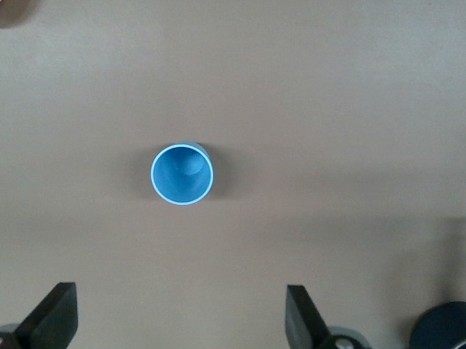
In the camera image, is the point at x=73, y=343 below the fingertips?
Yes
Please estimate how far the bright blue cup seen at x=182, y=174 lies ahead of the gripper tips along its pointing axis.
392 mm
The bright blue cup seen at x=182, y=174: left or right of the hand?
Left
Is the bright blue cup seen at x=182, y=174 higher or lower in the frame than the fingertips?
Higher
